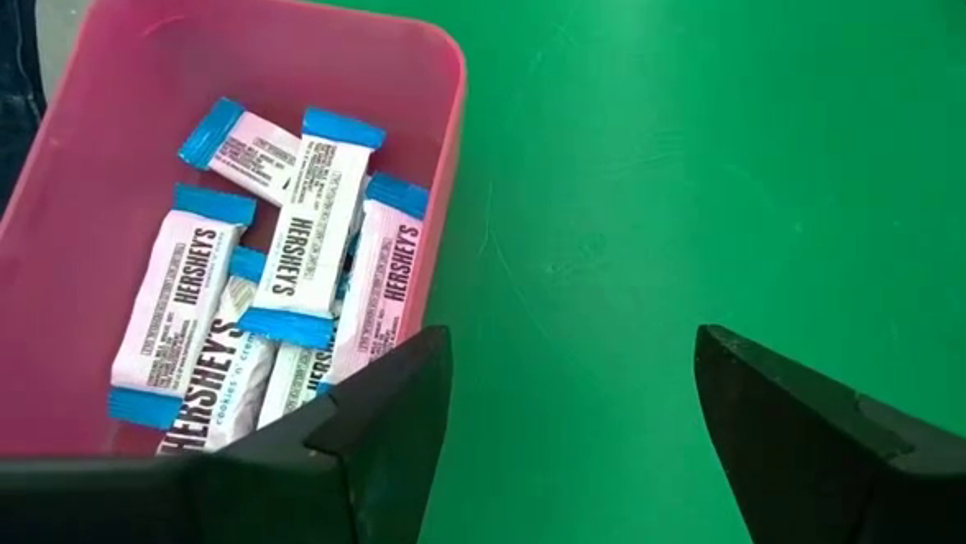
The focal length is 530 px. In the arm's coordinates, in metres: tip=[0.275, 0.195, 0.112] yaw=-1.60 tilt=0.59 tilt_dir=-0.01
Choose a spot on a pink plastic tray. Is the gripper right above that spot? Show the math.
Pink plastic tray: at (188, 43)
Spot straight below the gripper: (551, 373)
Error right in the image ≈ -0.139 m
Error up in the image ≈ 0.119 m
Image right, in the arm's axes = (cos(yaw), sin(yaw)) = (cos(-1.60), sin(-1.60)) = (-0.029, -1.000)
Image up, in the arm's axes = (-sin(yaw), cos(yaw)) = (1.000, -0.029)
Move = error right * image right + error up * image up = -0.139 * (-0.029, -1.000) + 0.119 * (1.000, -0.029) = (0.123, 0.136) m
New position = tip + move = (0.275, 0.195) + (0.123, 0.136) = (0.398, 0.331) m
Length of the move = sqrt(0.123^2 + 0.136^2) = 0.183 m
Lined up (within 0.02 m)? 0.183 >= 0.02, so no
